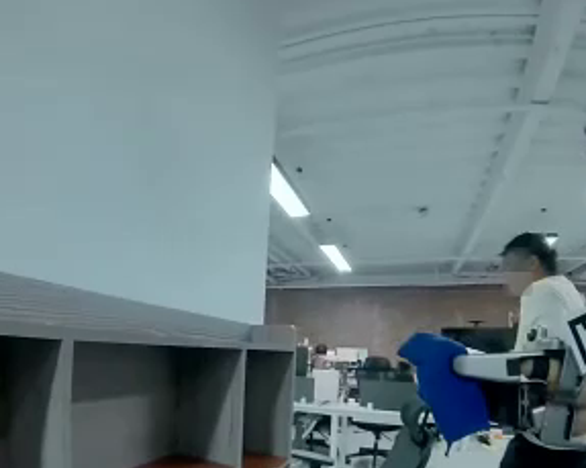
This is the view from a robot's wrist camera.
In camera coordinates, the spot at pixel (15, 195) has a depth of 29.5 centimeters.
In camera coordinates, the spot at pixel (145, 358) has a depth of 44.7 centimeters.
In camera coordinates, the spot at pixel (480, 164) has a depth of 277.8 centimeters.
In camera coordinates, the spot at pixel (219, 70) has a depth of 80.6 centimeters.
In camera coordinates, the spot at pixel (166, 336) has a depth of 32.6 centimeters.
